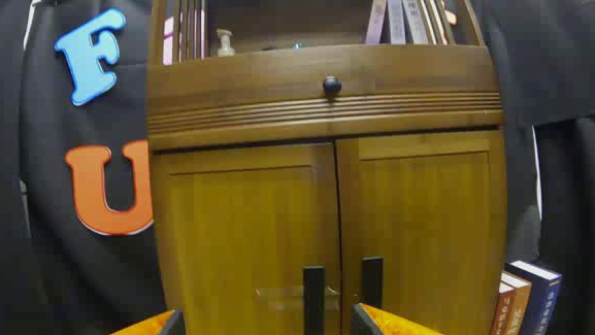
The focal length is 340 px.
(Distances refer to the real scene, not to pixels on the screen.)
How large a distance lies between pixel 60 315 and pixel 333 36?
1.288 metres

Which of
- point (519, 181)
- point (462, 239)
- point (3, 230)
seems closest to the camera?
point (462, 239)

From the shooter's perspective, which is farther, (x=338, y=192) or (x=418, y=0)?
(x=418, y=0)

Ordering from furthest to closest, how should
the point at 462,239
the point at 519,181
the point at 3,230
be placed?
the point at 519,181, the point at 3,230, the point at 462,239

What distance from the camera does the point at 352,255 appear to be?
459 mm

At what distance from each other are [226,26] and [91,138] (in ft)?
1.812

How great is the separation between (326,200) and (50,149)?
2.848ft

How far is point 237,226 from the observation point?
17.99 inches

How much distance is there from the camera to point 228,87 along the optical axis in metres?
0.460

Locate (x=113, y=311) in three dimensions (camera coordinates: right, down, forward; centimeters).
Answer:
(-56.9, 52.2, 83.2)

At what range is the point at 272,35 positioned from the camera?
0.848m

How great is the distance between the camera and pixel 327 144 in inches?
18.09

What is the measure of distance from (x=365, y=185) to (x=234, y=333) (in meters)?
0.334

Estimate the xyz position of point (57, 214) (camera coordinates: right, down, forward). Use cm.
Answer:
(-71.7, 16.3, 79.1)

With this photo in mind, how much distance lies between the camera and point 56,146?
0.811m

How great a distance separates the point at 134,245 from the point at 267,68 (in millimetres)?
719

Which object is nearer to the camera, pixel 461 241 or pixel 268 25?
pixel 461 241

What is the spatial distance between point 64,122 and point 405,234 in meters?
0.997

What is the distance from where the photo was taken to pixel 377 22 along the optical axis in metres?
0.679

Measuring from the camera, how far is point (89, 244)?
2.715 feet

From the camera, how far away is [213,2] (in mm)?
797

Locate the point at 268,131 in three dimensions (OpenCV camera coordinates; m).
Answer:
(-0.040, -0.057, 0.454)

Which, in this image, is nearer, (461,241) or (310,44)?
(461,241)
